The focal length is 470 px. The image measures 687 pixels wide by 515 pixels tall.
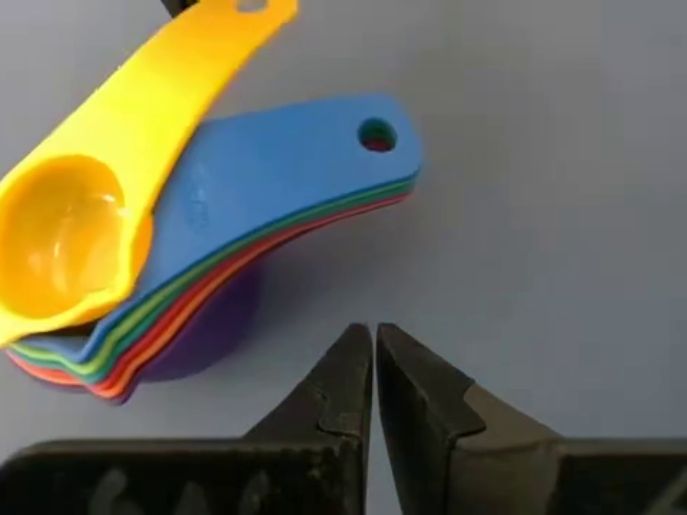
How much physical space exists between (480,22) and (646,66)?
59 mm

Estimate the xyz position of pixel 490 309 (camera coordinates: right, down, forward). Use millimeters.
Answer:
(45, 16, 144)

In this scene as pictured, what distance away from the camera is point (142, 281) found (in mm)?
108

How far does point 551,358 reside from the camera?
0.14m

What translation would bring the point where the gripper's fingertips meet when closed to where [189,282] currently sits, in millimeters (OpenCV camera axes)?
(-44, -14, 2)

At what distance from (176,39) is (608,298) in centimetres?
14.1

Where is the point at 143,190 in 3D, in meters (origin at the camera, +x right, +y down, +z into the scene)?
(-0.047, -0.016, 0.108)

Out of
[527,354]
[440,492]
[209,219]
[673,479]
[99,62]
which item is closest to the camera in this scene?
[673,479]

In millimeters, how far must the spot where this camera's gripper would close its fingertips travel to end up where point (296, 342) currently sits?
54

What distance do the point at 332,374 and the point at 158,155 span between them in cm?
7.0

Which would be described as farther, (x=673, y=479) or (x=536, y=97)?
(x=536, y=97)

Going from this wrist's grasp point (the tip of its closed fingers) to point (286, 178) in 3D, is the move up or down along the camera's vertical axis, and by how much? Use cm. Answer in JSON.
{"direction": "up", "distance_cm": 4.0}

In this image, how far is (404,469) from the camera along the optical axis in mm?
79

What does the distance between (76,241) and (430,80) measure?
0.430 ft

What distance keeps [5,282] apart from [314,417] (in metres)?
0.10

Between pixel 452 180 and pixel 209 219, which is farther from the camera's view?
pixel 452 180

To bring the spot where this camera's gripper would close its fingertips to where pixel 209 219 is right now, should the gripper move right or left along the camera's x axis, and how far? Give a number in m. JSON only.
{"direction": "left", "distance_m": 0.039}

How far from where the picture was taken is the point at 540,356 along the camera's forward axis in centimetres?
13.6

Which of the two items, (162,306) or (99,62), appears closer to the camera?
(162,306)

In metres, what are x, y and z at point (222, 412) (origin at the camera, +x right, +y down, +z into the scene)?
(-0.042, 0.053, 0.157)

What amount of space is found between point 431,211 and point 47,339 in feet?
0.39

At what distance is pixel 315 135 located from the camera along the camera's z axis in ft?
0.40

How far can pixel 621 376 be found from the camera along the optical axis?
0.13m

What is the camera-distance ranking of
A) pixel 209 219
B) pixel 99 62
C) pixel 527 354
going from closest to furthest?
1. pixel 209 219
2. pixel 527 354
3. pixel 99 62

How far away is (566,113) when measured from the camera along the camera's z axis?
6.18 inches

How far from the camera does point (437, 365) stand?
0.266ft

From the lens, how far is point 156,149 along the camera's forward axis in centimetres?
11.1
